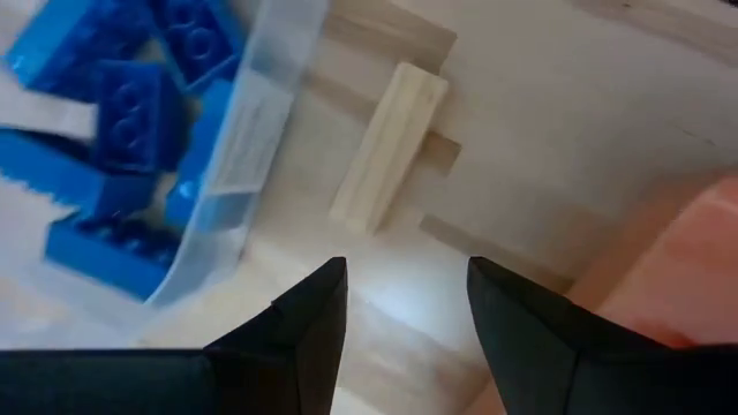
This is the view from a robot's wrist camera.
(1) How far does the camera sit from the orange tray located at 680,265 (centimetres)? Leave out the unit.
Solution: 15.4
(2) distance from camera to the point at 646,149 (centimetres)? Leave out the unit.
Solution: 15.7
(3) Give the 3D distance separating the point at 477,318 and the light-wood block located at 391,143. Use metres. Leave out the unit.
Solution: 0.088
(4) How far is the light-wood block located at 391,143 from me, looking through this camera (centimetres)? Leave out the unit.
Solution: 16.2
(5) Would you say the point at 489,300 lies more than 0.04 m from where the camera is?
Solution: yes
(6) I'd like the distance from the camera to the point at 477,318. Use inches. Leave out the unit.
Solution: 3.9
